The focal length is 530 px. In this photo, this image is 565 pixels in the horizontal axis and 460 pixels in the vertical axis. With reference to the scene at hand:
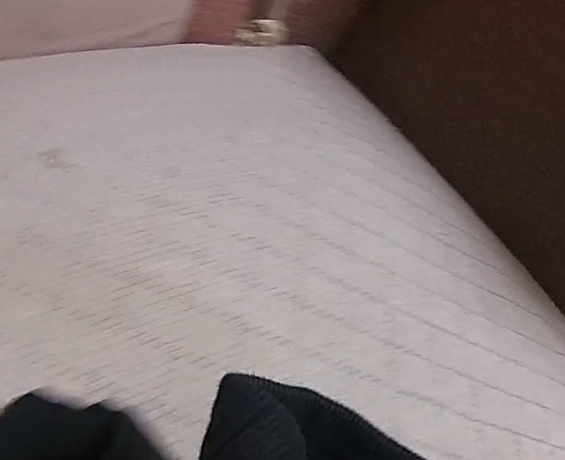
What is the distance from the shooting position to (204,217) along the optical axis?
1.173 feet

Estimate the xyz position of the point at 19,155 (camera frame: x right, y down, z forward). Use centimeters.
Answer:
(-17.9, -5.8, 33.6)

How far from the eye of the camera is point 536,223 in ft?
1.77

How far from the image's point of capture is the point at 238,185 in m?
0.40

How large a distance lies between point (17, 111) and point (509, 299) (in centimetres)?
44.4

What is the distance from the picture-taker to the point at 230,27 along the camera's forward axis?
59.2 cm

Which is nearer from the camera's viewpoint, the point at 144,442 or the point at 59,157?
the point at 144,442

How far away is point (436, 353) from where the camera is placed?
359mm

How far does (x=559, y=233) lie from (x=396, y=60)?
0.963 feet

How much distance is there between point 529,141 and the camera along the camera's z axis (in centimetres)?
54.1

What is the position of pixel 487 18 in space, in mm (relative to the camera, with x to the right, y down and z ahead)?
(243, -258, 563)

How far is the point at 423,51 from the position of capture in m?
0.63

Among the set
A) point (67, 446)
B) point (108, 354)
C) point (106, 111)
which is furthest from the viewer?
point (106, 111)

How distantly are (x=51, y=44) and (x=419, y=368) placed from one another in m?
0.43

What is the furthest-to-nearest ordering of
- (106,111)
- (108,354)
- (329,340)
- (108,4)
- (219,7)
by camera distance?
(219,7) > (108,4) > (106,111) > (329,340) > (108,354)

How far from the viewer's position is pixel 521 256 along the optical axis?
550 mm

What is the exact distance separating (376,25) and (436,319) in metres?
0.45

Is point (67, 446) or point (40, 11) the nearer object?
point (67, 446)

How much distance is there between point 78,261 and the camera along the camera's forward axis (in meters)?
0.29

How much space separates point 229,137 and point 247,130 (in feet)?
0.09

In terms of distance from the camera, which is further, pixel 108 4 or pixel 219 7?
pixel 219 7

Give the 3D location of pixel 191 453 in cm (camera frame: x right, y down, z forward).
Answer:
(-4.3, 10.7, 23.6)

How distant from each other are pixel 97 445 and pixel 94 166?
210 millimetres
